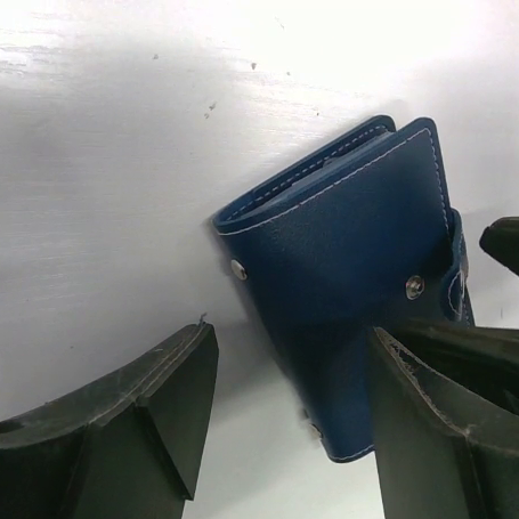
(1) Moving sideways, through which edge could the card holder at (x=340, y=234) leave the frame only after the longer trip: right or left?
Solution: left
(2) Say the card holder at (x=340, y=234) is blown leftward. Does it drift toward the middle or the edge of the image?
Solution: the middle
